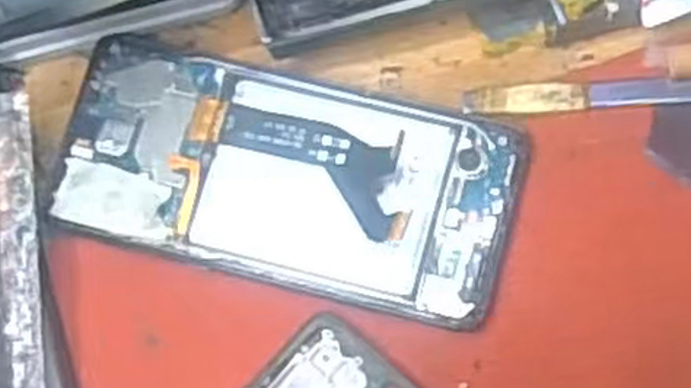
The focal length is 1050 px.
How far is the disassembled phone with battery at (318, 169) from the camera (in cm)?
36.9
